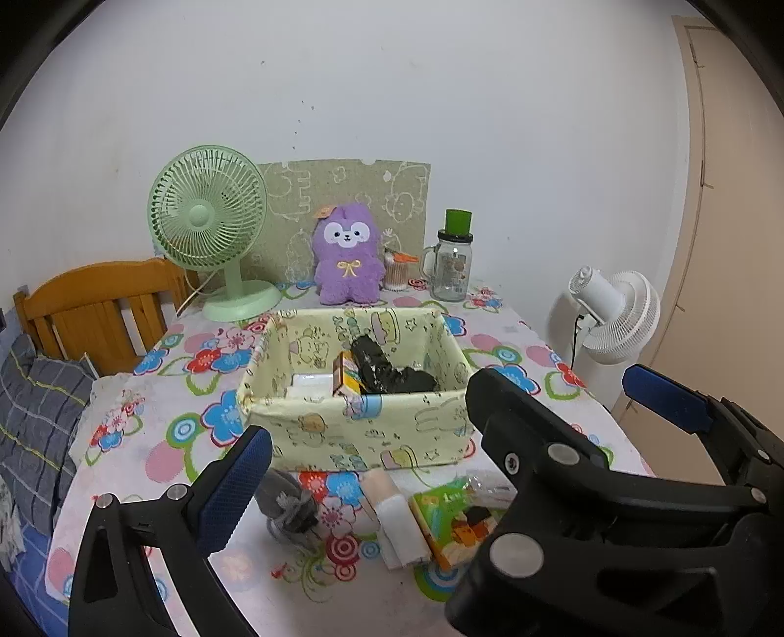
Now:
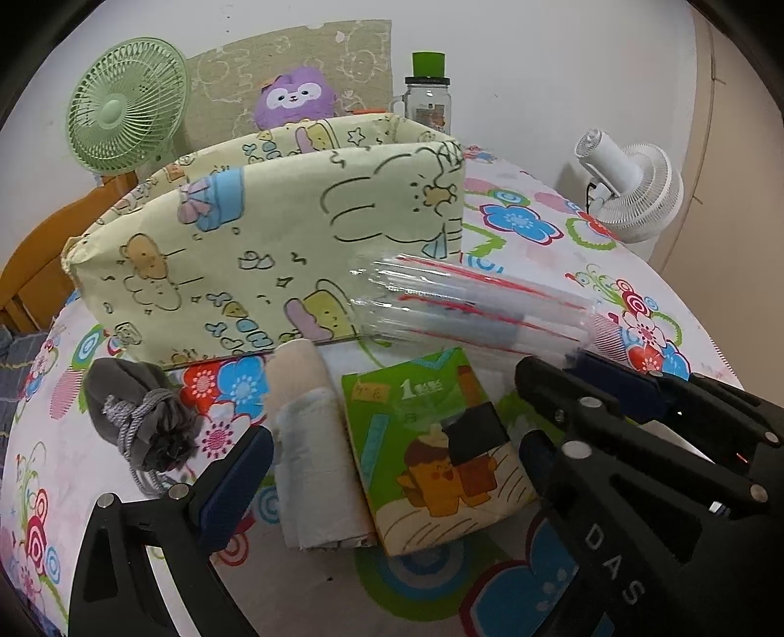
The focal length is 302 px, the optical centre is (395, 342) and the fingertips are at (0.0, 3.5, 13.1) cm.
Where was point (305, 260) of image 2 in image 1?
[399, 437]
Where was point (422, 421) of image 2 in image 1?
[455, 511]
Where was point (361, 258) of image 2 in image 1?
[425, 437]
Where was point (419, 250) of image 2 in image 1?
[452, 433]
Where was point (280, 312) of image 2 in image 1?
[378, 455]
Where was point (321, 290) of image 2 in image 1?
[402, 449]
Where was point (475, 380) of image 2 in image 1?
[476, 493]
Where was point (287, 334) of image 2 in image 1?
[376, 465]
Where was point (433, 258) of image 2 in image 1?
[458, 436]
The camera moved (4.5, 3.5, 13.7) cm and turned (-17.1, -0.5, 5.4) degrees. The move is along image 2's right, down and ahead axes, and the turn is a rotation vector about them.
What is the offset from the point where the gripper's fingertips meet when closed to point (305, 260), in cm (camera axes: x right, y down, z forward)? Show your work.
In image 1: (399, 437)
Lens distortion: small
With the camera's turn undone = (399, 437) rotated by (17.1, 0.5, -5.4) degrees = (406, 343)
Disparity in x = 406 - 305 = 101 px
Pixels from centre = 406 - 395 = 11 px
Depth = (focal length * move right - pixels from centre * move ahead) / disparity = (302 * 4.5 - 11 * 13.7) / 101 = (1359 - 150.7) / 101 = 1208.3 / 101 = 12.0 cm
Right of the camera ~ -3.8 cm
Down from the camera ~ -3.4 cm
From the fingertips = (right, down, depth) - fingertips = (-3.8, -3.4, 12.0) - (0.0, 3.5, 13.1) = (-3.8, -6.9, -1.1) cm
Would the fingertips close on that exact spot? no
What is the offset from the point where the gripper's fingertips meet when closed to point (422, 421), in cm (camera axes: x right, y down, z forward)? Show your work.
In image 1: (455, 511)
Lens distortion: too large to triangulate
Depth by eye ~ 10.2 cm
Right of the camera ~ 1.0 cm
Down from the camera ~ 2.8 cm
From the fingertips = (right, down, depth) - fingertips = (1.0, 2.8, 10.2) - (0.0, 3.5, 13.1) = (1.0, -0.7, -2.9) cm
Would the fingertips close on that exact spot? maybe
